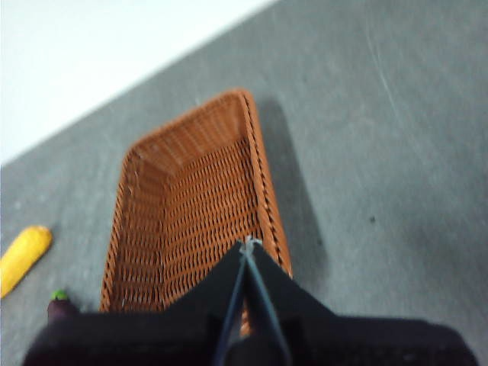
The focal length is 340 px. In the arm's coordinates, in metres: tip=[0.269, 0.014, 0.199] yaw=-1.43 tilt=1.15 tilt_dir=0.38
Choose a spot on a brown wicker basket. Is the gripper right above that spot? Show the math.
Brown wicker basket: pixel (195, 192)
Going straight down, the gripper lands at: (362, 361)
Gap right in the picture: about -0.159 m
Gap up in the picture: about 0.202 m
Picture right, in the arm's axes = (cos(yaw), sin(yaw)) = (cos(-1.43), sin(-1.43)) = (0.140, -0.990)
Picture up, in the arm's axes = (-sin(yaw), cos(yaw)) = (0.990, 0.140)
Move = gap right * picture right + gap up * picture up = -0.159 * (0.140, -0.990) + 0.202 * (0.990, 0.140) = (0.178, 0.186) m
New position = tip + move = (0.269, 0.014) + (0.178, 0.186) = (0.447, 0.200) m
Distance to move = sqrt(0.178^2 + 0.186^2) = 0.257 m
Lined up (within 0.02 m)? 0.257 >= 0.02, so no
